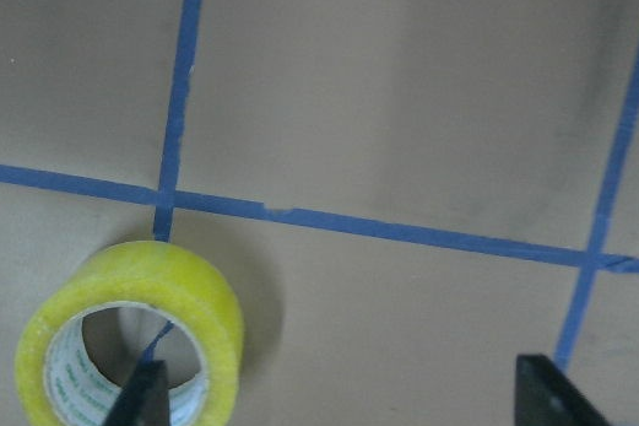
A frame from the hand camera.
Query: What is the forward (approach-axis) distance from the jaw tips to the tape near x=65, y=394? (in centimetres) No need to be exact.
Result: 13cm
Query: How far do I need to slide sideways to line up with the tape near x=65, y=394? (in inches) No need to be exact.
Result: left: 5in
